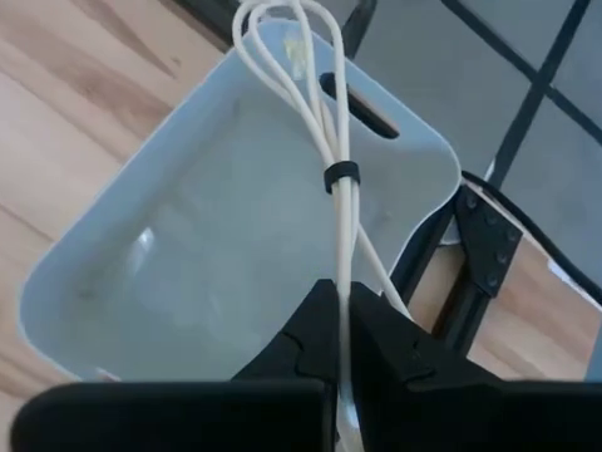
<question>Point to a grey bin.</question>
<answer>152,252</answer>
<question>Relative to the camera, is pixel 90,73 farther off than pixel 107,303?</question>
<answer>yes</answer>
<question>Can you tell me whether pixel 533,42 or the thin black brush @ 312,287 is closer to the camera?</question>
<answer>not in the image</answer>
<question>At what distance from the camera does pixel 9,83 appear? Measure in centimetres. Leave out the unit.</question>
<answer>23.0</answer>
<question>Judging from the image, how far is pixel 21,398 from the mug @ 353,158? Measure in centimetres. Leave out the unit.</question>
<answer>no mug in this image</answer>
